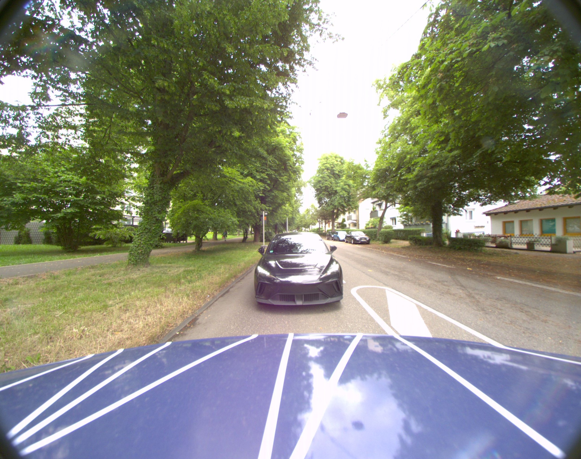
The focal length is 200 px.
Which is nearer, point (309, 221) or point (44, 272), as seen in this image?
point (44, 272)

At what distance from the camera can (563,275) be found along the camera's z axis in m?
6.92

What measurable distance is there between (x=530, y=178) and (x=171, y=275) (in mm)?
16996

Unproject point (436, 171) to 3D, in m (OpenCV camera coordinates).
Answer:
(6.61, -2.74, 9.33)

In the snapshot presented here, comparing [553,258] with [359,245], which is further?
[359,245]

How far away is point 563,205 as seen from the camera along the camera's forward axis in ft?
41.3

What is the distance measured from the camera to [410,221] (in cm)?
2688

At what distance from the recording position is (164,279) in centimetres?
619

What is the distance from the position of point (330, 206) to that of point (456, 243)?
26.5 metres

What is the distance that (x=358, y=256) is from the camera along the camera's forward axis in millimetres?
12541

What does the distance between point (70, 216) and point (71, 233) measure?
3.47 ft

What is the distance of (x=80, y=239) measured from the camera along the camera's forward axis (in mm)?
13604

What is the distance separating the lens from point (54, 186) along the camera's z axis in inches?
411

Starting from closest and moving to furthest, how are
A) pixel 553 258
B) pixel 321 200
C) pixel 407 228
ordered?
pixel 553 258 < pixel 407 228 < pixel 321 200

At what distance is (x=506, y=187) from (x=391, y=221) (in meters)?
23.3

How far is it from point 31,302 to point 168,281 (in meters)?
2.42

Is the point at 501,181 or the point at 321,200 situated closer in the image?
the point at 501,181

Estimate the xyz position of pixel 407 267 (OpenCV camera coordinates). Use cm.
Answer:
(485, 152, 855)

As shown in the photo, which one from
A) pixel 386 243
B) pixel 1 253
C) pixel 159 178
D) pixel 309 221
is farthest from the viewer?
pixel 309 221

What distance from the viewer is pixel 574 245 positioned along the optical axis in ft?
40.5

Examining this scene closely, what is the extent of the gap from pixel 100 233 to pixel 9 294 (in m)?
14.1

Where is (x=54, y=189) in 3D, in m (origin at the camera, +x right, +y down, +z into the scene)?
(-12.39, -2.24, 10.68)

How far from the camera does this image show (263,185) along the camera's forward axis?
53.0 ft
